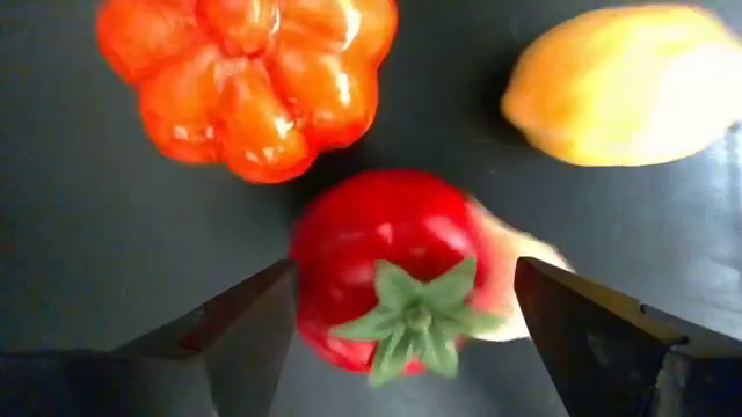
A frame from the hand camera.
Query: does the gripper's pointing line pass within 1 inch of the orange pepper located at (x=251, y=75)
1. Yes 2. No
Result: 2
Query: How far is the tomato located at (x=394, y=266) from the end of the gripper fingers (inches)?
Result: 0.5 inches.
